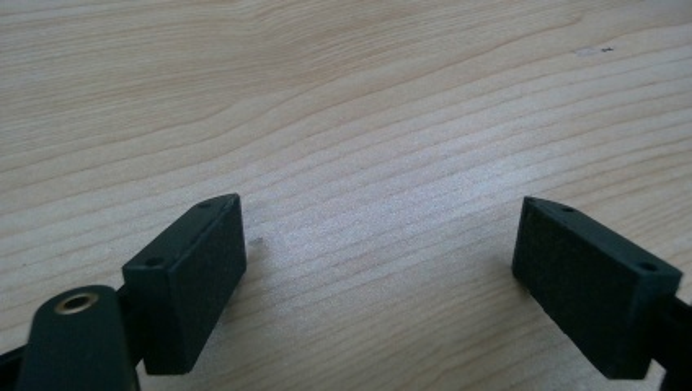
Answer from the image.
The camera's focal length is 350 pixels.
Query: Let me know the depth of the spot at pixel column 98, row 129. [centimetres] Answer in JSON.
Result: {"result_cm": 13.5}
Query: How far into the scene is the spot at pixel column 129, row 158, counting from the camera in centimetres? Answer in JSON.
Result: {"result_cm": 13.1}
Query: What's the depth of the spot at pixel column 593, row 313 in this frame in centimetres? Answer in JSON.
Result: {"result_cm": 7.2}
Query: What's the z-distance of the spot at pixel column 323, row 33 from the camera in centimetres? Answer in JSON.
Result: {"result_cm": 16.3}
Query: the spot at pixel column 291, row 83 vs the spot at pixel column 634, row 364, which is further away
Answer in JSON.
Result: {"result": "spot at pixel column 291, row 83"}
Query: Distance of the spot at pixel column 542, row 303 from the lens in centimetres? Answer in JSON.
Result: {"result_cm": 8.8}
Query: How far is the spot at pixel column 323, row 33 from the spot at pixel column 542, row 303 in centimetres? Answer in JSON.
Result: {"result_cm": 14.0}
